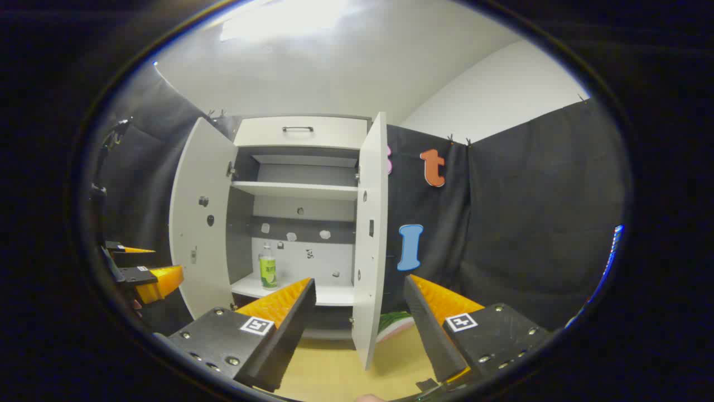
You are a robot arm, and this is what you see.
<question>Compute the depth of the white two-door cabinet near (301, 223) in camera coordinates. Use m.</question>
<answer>approximately 0.810 m</answer>
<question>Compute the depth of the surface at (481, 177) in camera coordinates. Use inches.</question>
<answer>approximately 40.7 in</answer>
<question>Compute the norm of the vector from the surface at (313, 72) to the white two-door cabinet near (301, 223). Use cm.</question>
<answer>approximately 205.5 cm</answer>
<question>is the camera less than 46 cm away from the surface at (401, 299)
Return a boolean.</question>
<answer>false</answer>
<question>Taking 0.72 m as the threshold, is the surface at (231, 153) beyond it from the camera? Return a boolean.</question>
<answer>false</answer>
